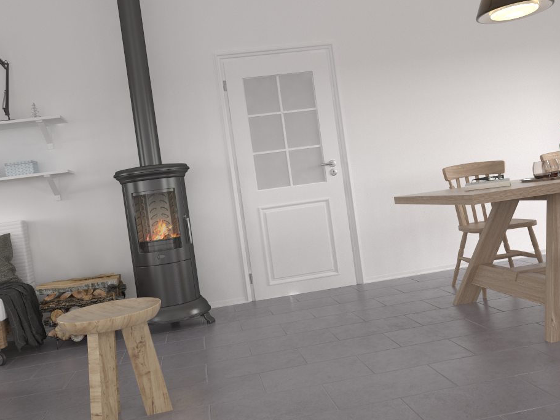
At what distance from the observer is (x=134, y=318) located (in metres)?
2.18

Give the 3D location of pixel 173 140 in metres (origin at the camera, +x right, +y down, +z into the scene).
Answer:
(-0.87, -0.57, 4.43)

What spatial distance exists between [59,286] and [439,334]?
2.53 metres

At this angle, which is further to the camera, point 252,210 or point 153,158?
point 252,210

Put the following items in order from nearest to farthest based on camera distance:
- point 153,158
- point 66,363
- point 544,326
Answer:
point 544,326
point 66,363
point 153,158

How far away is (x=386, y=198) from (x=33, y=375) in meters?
3.01

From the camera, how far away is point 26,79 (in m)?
4.25

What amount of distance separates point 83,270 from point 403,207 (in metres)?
2.72

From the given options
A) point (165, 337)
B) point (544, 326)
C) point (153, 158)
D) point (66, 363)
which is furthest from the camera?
point (153, 158)

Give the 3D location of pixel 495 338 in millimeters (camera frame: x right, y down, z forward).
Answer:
(1087, 649, 2780)

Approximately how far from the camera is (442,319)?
10.7ft

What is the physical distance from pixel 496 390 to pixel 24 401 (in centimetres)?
224

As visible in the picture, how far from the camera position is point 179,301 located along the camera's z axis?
3879 millimetres

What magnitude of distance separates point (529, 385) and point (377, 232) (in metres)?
2.61

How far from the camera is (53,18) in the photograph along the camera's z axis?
4272 millimetres

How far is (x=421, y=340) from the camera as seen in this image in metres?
2.91

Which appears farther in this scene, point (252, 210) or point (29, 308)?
point (252, 210)

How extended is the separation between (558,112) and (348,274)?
2421 mm

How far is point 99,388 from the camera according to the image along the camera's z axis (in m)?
2.17

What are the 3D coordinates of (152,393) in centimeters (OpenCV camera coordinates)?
(-55, 79, 236)

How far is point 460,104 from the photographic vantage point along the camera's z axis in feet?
15.8

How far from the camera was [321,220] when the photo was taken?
15.2 feet

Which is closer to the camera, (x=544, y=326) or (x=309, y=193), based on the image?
(x=544, y=326)
